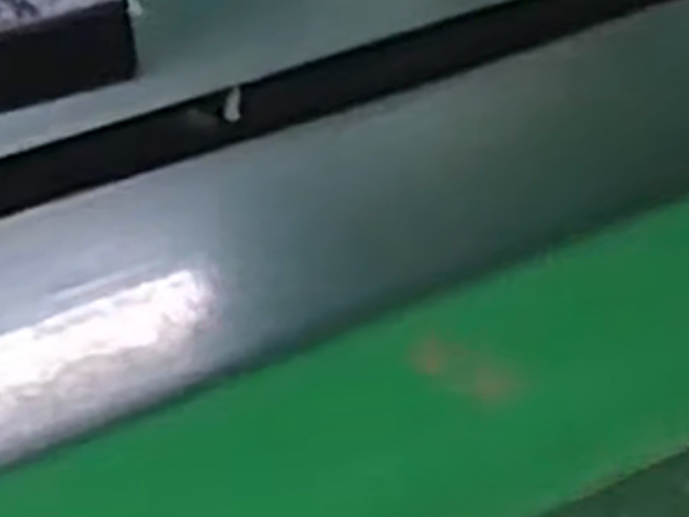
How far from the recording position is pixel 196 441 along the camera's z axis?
2.076ft

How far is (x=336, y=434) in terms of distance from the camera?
63.7 centimetres

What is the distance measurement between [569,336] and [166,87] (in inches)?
13.09

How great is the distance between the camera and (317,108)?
0.846 m

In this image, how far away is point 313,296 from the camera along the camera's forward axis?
735 mm

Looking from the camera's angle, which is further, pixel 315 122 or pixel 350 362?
pixel 315 122

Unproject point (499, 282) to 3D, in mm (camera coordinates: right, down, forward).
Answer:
(71, 11, 740)

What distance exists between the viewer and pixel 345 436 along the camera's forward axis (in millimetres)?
636

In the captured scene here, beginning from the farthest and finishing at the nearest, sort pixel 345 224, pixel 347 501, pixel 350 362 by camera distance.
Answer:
1. pixel 345 224
2. pixel 350 362
3. pixel 347 501

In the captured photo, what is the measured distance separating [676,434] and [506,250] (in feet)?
0.547

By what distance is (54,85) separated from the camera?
0.889 m

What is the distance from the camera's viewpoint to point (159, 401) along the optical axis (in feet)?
2.165

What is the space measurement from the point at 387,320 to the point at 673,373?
0.440 feet

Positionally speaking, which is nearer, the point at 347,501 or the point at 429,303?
the point at 347,501

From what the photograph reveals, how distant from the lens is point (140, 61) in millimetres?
936

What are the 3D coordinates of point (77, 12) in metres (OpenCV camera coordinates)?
(-0.146, -0.134, 0.882)

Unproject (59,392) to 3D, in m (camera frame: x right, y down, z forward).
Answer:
(-0.117, 0.055, 0.657)

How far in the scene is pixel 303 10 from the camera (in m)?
0.982

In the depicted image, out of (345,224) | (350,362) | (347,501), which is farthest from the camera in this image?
(345,224)

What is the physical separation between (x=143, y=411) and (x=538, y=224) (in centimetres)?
22.0

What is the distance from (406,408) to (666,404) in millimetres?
102

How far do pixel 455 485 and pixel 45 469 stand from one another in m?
0.159
